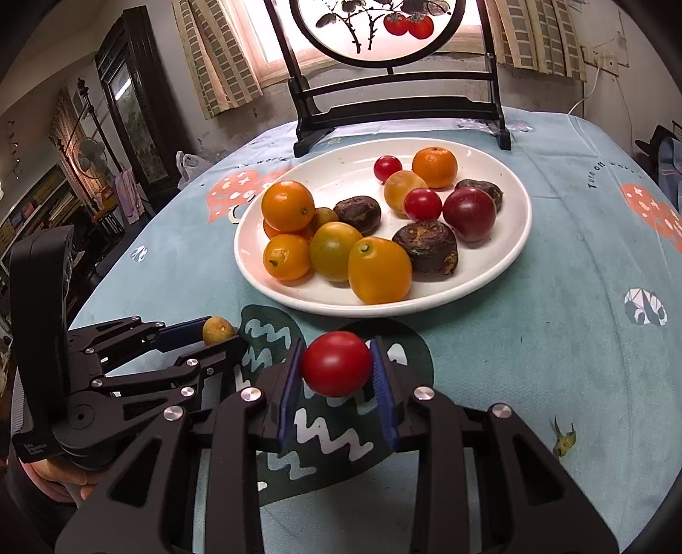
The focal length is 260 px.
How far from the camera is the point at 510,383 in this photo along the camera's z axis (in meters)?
0.110

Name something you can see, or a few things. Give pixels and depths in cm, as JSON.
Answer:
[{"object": "red tomato", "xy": [337, 363], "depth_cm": 10.4}, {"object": "round painted screen", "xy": [382, 107], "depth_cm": 37.6}, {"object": "white oval plate", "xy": [517, 238], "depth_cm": 13.3}]

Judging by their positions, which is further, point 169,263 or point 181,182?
point 181,182

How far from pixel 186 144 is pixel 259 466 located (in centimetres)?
171.9

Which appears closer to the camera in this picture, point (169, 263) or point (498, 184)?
point (498, 184)

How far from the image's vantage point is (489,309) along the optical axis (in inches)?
5.71

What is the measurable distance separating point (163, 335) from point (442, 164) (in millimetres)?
272

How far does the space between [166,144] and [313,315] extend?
1578mm

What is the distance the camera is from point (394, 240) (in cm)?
16.7

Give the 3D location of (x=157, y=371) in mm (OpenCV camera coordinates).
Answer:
(-97, 51, 111)

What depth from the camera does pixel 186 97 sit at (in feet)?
3.482

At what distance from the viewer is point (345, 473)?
0.348 feet

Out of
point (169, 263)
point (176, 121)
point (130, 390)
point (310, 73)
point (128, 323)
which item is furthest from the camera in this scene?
point (176, 121)

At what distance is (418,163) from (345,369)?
0.204m

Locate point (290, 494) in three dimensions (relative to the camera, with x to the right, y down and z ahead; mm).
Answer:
(-25, 114, 101)

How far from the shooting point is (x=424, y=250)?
0.492ft

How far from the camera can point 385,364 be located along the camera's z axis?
95mm

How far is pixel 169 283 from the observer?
0.257 meters
